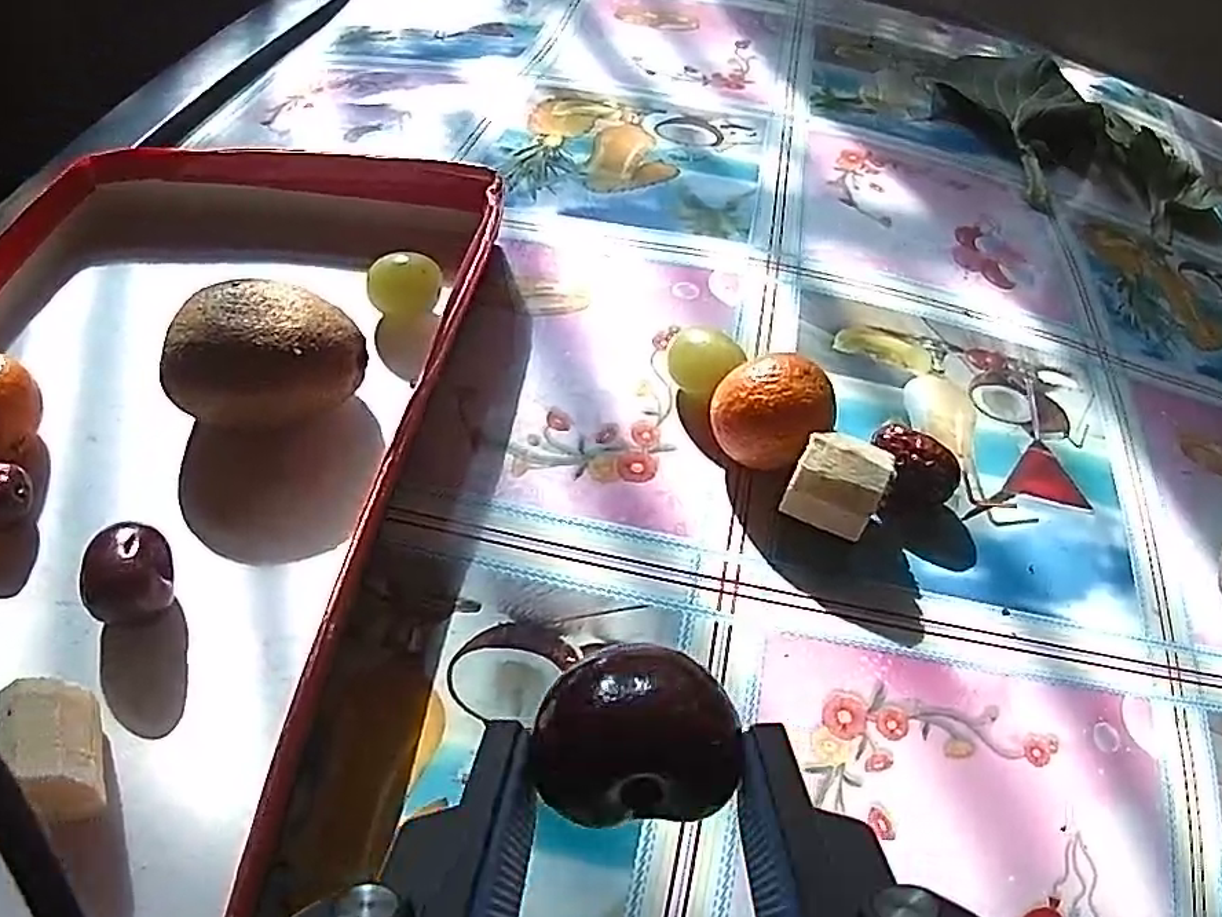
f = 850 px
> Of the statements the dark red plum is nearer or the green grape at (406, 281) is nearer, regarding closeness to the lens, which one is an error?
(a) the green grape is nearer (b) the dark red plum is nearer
(a)
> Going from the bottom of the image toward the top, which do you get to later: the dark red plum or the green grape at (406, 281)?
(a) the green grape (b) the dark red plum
(a)
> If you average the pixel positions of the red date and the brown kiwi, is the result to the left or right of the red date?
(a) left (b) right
(a)
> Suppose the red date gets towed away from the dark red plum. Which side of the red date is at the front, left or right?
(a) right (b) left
(a)
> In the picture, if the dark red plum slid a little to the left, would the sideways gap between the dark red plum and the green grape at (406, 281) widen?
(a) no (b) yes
(a)
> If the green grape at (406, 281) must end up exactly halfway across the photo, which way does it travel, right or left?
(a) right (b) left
(a)
